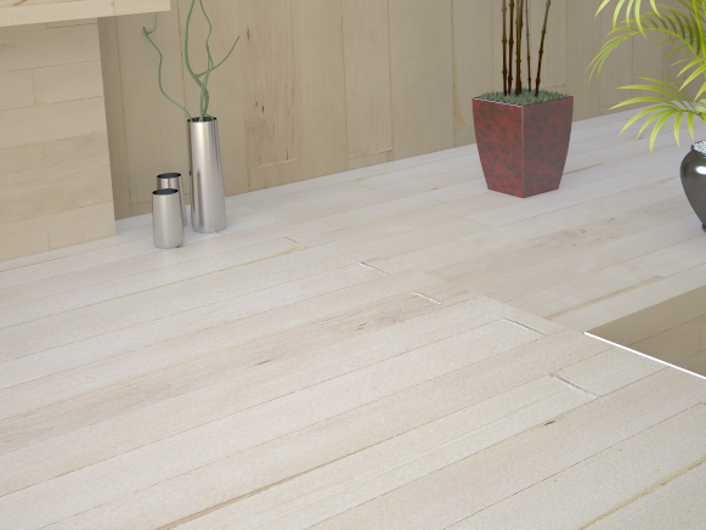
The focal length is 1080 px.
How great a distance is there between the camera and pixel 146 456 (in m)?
1.68

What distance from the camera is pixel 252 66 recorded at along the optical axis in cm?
304

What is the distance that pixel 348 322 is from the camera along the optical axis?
2.15m

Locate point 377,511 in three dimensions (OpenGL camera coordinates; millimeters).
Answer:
(33, -330, -1509)

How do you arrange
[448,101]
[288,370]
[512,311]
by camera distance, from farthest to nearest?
[448,101]
[512,311]
[288,370]

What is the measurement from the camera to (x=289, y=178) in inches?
127

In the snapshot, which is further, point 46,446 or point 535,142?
point 535,142

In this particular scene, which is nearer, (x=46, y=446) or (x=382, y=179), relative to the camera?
(x=46, y=446)

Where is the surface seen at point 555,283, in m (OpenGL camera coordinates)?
(0.43, -0.04, -2.31)

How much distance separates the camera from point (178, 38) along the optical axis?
9.46 feet

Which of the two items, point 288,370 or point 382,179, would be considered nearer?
point 288,370

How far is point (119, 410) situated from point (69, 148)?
1.01 metres

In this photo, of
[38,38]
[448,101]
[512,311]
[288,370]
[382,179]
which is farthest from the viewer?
[448,101]

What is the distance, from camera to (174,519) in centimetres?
151

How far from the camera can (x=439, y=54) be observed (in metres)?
3.45

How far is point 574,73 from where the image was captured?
386 cm

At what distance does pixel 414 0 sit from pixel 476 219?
0.92m

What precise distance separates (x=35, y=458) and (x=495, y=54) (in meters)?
2.37

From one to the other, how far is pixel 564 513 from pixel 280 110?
1899 millimetres

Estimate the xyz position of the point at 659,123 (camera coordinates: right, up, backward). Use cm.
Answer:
(69, 32, -238)

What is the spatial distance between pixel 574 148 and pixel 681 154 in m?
0.34

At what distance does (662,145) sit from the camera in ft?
11.5

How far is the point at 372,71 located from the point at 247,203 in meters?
0.63
